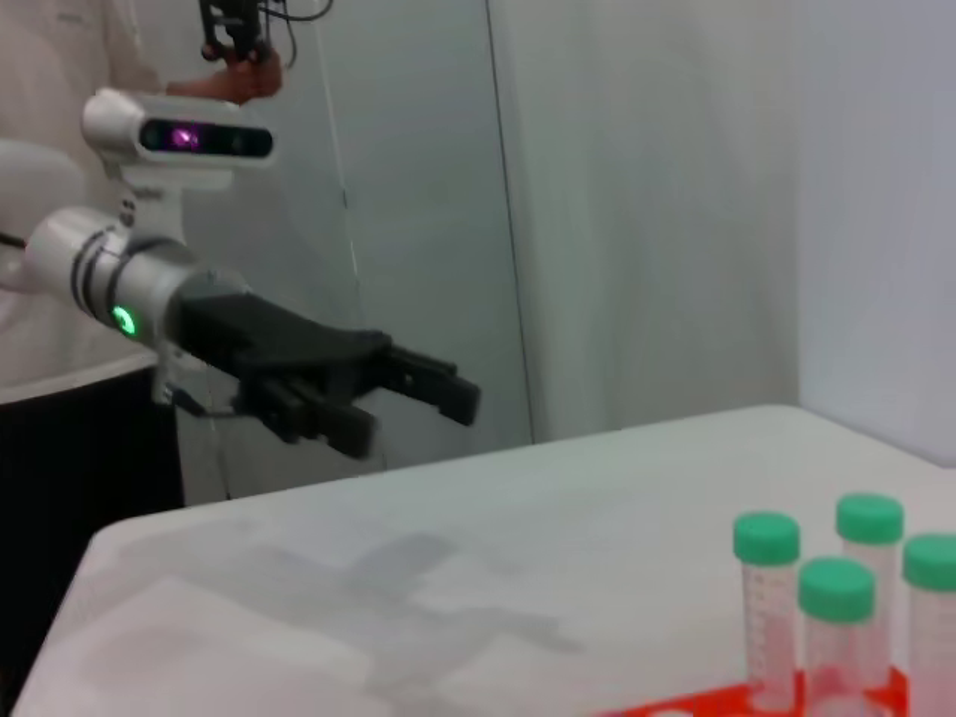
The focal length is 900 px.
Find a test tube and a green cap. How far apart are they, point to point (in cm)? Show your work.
Test tube: at (765, 537), depth ≈ 34.7 cm
Green cap: at (838, 589), depth ≈ 30.9 cm
Difference across the image ≈ 1.6 cm
Depth difference = 34.7 - 30.9 = 3.8 cm
Straight-line distance = √(difference across the image² + depth difference²) = √(1.6² + 3.8²) = 4.1 cm
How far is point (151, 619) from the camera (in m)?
0.562
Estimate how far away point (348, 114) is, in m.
2.118
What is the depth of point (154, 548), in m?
0.668
